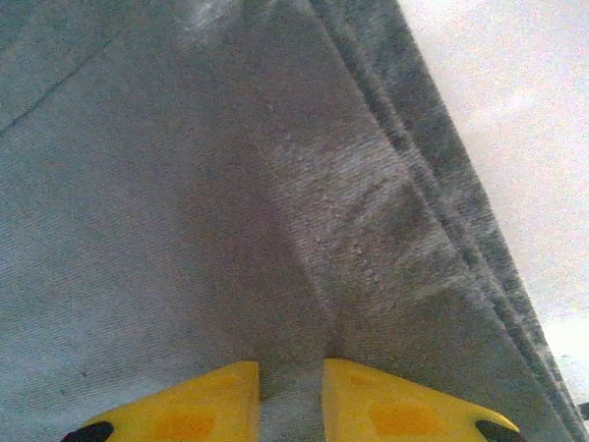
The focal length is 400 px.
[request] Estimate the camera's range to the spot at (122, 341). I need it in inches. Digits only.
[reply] 3.7
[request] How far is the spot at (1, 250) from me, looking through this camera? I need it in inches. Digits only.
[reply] 3.8
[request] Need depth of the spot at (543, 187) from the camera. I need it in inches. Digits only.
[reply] 3.0
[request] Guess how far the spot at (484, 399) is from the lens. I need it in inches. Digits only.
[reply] 3.2
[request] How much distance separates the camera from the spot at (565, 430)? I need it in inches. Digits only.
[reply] 3.2
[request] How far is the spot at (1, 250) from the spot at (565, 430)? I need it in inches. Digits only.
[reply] 5.2
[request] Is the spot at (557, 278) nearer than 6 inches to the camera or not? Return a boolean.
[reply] True
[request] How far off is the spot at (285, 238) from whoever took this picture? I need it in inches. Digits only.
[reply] 3.2
